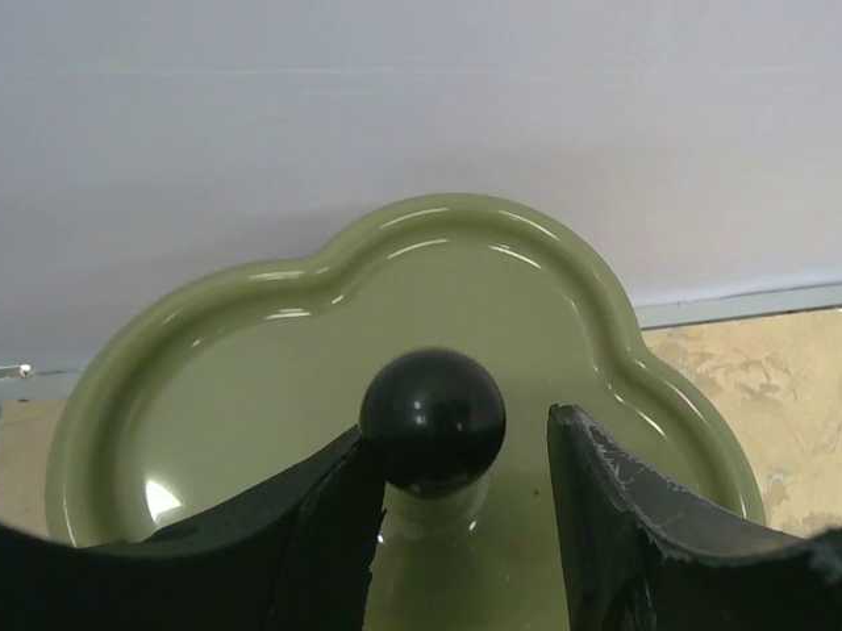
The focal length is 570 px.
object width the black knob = 27 mm
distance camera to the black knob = 107 mm
